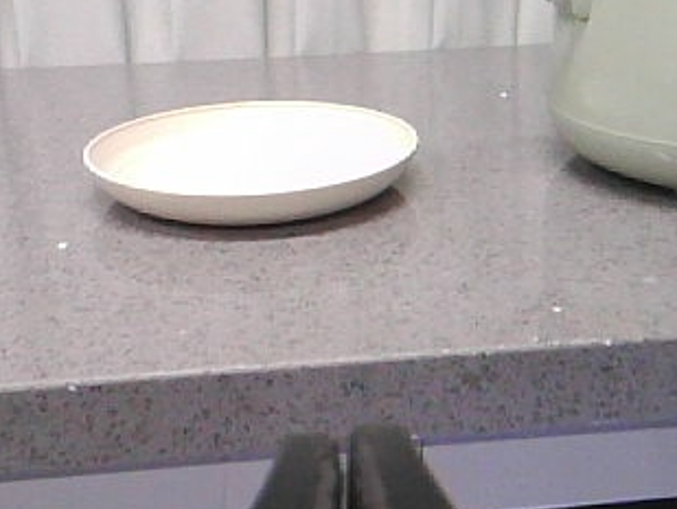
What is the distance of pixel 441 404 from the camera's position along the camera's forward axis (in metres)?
0.454

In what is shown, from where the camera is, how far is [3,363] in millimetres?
449

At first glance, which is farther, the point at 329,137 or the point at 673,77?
the point at 329,137

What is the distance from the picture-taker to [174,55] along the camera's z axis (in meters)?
1.032

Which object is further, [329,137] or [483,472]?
[329,137]

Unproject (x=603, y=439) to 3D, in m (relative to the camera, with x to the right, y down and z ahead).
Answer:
(0.116, 0.081, 0.480)

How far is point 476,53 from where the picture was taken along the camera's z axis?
1.026 metres

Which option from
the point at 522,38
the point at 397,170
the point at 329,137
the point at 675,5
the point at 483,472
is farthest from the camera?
the point at 522,38

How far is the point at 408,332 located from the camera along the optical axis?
1.525 ft

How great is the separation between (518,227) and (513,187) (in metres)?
0.065

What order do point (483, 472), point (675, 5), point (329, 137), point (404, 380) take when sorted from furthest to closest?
point (329, 137)
point (675, 5)
point (483, 472)
point (404, 380)

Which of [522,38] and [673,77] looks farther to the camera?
[522,38]

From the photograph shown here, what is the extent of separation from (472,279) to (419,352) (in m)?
0.079

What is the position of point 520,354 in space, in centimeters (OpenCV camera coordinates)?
(7.5, 4.1, 44.9)

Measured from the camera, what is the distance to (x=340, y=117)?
0.713 meters

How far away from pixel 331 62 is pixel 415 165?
0.347 metres

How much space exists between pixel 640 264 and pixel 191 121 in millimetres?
323

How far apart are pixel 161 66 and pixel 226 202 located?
1.592 ft

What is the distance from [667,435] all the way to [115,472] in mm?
240

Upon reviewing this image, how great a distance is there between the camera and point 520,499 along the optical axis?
1.600ft

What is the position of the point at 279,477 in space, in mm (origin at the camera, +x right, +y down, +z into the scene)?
(-6, 21, 102)

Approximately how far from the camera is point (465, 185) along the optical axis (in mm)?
648

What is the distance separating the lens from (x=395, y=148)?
65.7 centimetres
